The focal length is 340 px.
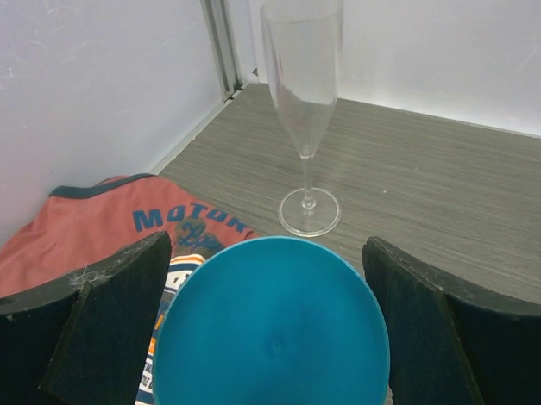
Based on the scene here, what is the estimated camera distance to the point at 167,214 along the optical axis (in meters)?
0.356

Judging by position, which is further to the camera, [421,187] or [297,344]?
[421,187]

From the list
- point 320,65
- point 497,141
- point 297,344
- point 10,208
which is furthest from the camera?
point 497,141

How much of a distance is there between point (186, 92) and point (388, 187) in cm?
33.6

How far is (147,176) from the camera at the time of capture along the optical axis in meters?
0.393

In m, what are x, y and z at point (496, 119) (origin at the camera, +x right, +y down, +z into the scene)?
(0.294, -0.108, 0.434)

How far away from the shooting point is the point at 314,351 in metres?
0.124

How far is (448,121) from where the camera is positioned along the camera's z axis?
44.4 cm

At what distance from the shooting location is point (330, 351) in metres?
0.122

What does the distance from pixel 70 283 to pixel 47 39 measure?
1.146 ft

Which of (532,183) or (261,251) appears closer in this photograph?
(261,251)

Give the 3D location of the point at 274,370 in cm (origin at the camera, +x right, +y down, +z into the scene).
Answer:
(0.2, 6.2, 12.4)

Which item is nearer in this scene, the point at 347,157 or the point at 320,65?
the point at 320,65

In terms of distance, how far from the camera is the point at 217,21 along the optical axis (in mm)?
511

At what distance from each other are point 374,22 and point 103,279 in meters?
0.458

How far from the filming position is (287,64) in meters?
0.222

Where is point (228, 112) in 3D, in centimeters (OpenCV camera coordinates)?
(-6.5, -13.7, 51.6)

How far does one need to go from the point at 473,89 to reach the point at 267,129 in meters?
0.272

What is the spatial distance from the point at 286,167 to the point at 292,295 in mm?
300

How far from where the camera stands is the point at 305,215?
1.199 feet

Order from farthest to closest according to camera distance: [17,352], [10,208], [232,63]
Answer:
[232,63] → [10,208] → [17,352]

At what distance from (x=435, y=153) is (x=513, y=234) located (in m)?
0.128

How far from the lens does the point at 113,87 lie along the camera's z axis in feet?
1.350
